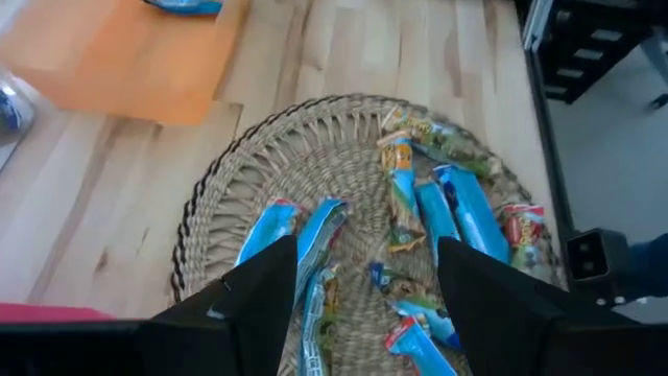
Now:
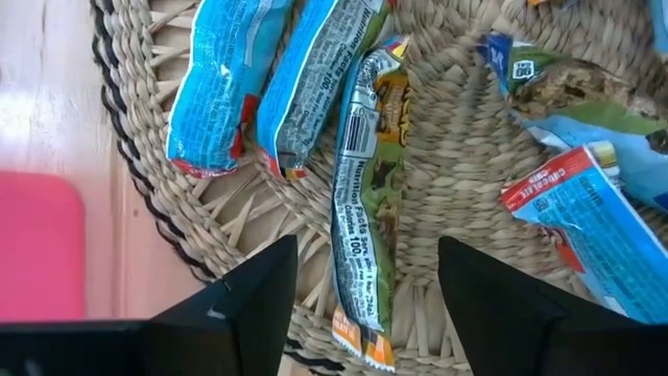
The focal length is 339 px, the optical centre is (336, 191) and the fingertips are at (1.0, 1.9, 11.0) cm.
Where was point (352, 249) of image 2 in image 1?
[310, 365]
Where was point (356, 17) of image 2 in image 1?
[315, 253]
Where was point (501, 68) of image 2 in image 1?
[376, 279]
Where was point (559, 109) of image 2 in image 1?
[402, 297]
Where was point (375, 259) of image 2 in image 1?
[322, 370]
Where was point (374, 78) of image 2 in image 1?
[323, 281]
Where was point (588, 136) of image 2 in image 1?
[415, 310]
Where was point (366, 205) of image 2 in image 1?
[317, 342]
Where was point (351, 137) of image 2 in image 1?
[312, 307]
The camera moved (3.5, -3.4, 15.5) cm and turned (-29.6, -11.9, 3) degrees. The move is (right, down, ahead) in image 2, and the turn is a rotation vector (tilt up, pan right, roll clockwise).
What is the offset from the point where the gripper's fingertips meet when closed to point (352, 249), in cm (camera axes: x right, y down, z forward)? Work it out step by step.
Match in image 1: (310, 365)
Lens distortion: small
Without the rotation = (310, 365) rotated by (29.6, 11.9, -3) degrees = (385, 176)
Parallax in y = 176 − 249 = -73 px
Pixels from centre = 176 − 191 = -15 px
Depth = (focal length × move down − pixels from centre × move ahead) ÷ parallax = (339 × (-3.4) − (-15) × 15.5) ÷ (-73) = (-1152.6 − (-232.5)) ÷ (-73) = -920.1 ÷ (-73) = 12.6 cm
Right of the camera = (x − centre x) × depth ÷ focal length = (352 − 336) × 12.6 ÷ 339 = 0.6 cm
Down from the camera = (y − centre y) × depth ÷ focal length = (249 − 191) × 12.6 ÷ 339 = 2.2 cm
From the fingertips = (right, down, depth) − fingertips = (0.6, 2.2, 12.6) − (1.0, 1.9, 11.0) = (-0.4, 0.3, 1.6) cm
Would closing now pinch that exact spot? maybe
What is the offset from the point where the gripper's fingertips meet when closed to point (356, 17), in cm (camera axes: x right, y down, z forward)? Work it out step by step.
Match in image 1: (315, 253)
Lens distortion: small
Without the rotation = (315, 253) rotated by (29.6, 11.9, -3) degrees = (387, 71)
Parallax in y = 71 − 17 = 54 px
Pixels from centre = 71 − 191 = -120 px
Depth = (focal length × move down − pixels from centre × move ahead) ÷ parallax = (339 × (-3.4) − (-120) × 15.5) ÷ 54 = (-1152.6 − (-1860)) ÷ 54 = 707.4 ÷ 54 = 13.1 cm
Right of the camera = (x − centre x) × depth ÷ focal length = (356 − 336) × 13.1 ÷ 339 = 0.8 cm
Down from the camera = (y − centre y) × depth ÷ focal length = (17 − 191) × 13.1 ÷ 339 = -6.7 cm
From the fingertips = (right, down, depth) − fingertips = (0.8, -6.7, 13.1) − (1.0, 1.9, 11.0) = (-0.2, -8.6, 2.1) cm
Would closing now pinch that exact spot? no
